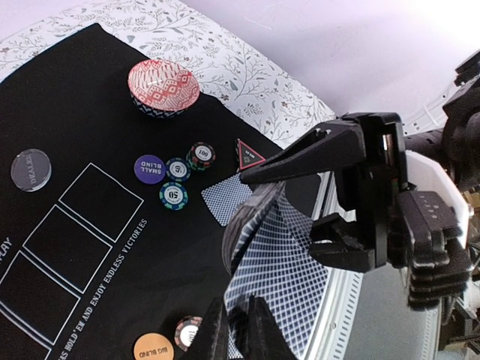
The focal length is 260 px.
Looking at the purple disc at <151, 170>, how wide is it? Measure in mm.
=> 45 mm wide.
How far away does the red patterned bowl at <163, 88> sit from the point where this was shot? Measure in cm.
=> About 41.9 cm.
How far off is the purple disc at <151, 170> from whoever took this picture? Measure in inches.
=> Estimated at 13.9 in.
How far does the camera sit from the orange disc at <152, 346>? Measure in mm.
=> Maybe 244 mm.
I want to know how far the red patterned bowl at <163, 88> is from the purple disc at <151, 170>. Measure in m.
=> Somewhere around 0.161 m.
